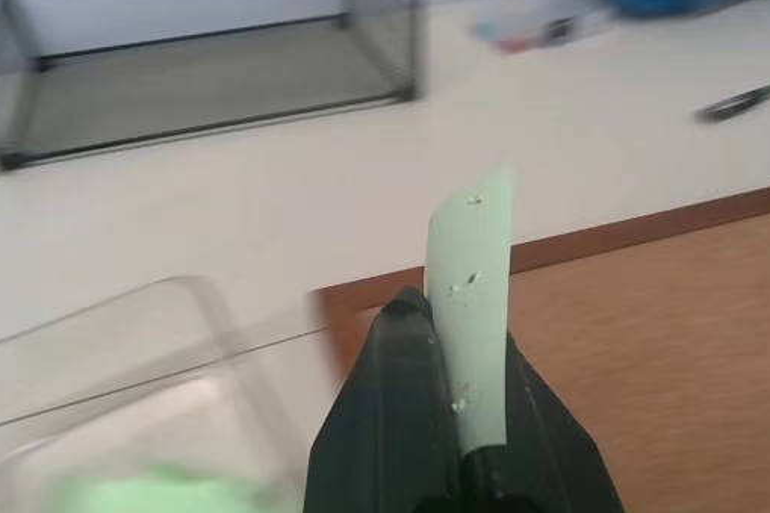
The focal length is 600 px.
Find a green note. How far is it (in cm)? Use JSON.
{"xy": [471, 297], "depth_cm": 8.0}
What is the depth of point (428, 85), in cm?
45.5
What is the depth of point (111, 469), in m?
0.21
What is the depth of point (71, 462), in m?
0.22
